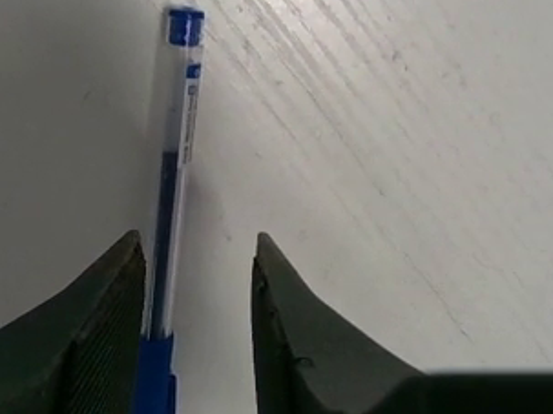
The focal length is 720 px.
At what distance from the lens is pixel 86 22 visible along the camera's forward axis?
0.523 feet

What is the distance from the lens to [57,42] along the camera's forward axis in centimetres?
15.9

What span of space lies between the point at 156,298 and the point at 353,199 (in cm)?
5.8

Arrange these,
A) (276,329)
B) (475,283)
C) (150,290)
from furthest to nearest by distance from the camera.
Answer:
1. (475,283)
2. (150,290)
3. (276,329)

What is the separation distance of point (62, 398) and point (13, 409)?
1.5 centimetres

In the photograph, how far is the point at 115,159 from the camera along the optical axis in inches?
6.81

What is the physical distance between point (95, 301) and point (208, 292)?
0.293 ft

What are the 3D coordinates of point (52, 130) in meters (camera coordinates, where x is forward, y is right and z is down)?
(0.167, -0.054, -0.018)

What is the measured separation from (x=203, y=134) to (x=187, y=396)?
0.077 m

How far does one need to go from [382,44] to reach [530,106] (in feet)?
0.153

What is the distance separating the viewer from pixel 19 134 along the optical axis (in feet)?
0.542

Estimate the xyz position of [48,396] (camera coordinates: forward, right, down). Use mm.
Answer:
(71, -23, 19)

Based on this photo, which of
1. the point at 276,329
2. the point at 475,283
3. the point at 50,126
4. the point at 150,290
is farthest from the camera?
the point at 475,283

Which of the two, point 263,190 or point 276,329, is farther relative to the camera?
point 263,190

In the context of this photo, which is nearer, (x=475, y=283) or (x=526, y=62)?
(x=526, y=62)

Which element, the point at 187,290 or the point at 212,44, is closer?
the point at 212,44

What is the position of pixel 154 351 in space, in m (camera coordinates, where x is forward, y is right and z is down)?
(0.193, -0.033, 0.039)

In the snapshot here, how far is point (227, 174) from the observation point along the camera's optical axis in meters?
0.182

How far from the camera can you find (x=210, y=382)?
20.4 cm

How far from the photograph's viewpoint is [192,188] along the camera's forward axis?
0.593 feet

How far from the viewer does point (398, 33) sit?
0.178m

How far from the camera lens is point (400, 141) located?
0.621 feet
